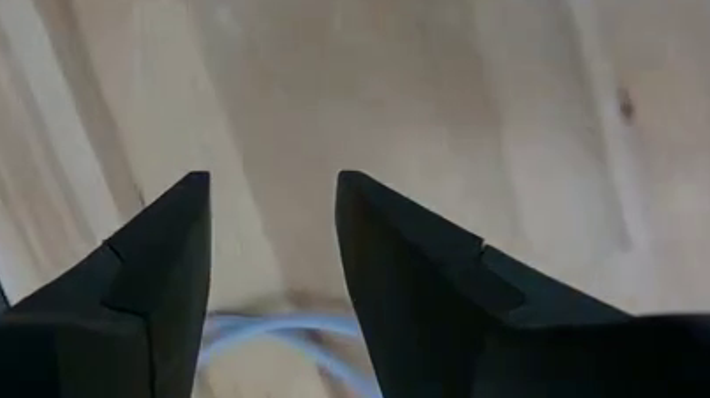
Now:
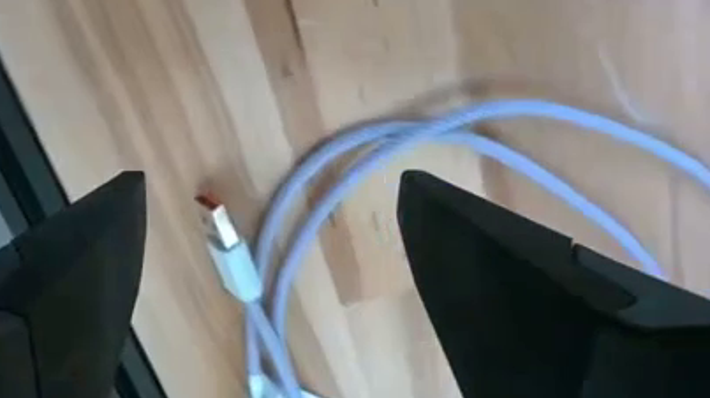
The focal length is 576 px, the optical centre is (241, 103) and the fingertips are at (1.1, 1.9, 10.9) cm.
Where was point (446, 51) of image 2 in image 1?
[265, 258]
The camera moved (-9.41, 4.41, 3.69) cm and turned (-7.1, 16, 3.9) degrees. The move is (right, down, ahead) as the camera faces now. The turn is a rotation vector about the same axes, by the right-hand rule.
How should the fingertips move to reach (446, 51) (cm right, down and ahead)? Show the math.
In image 1: (265, 258)
Lens distortion: small
Corrected for the turn = (265, 258) rotated by (7.1, -16, -3.9) degrees = (111, 190)
Shift in x = 111 - 446 = -335 px
Pixels from centre = 111 - 241 = -130 px
Depth = (focal length * move right - pixels from centre * move ahead) / shift = (576 * (-9.41) - (-130) * 3.69) / (-335) = (-5420.16 - (-479.7)) / (-335) = -4940.46 / (-335) = 14.7 cm
Right of the camera = (x - centre x) * depth / focal length = (446 - 241) * 14.7 / 576 = 5.2 cm
Down from the camera = (y - centre y) * depth / focal length = (51 - 103) * 14.7 / 576 = -1.3 cm
Offset = (right, down, depth) - fingertips = (5.2, -1.3, 14.7) - (1.1, 1.9, 10.9) = (4.1, -3.2, 3.8) cm
Between the fingers? no
